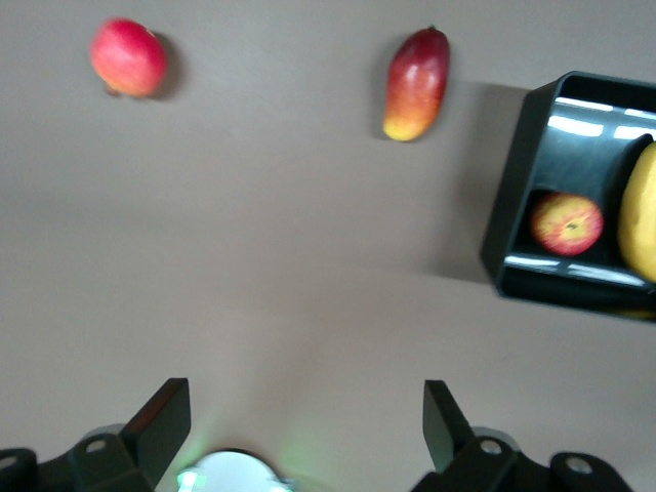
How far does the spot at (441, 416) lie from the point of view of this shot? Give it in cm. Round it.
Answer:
13 centimetres
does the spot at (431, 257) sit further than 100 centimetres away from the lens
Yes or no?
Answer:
no
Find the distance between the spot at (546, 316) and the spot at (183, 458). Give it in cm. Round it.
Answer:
64 centimetres
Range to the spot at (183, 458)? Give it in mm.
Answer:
692 millimetres
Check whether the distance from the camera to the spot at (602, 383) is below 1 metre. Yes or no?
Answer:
yes
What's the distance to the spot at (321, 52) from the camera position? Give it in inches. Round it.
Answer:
19 inches
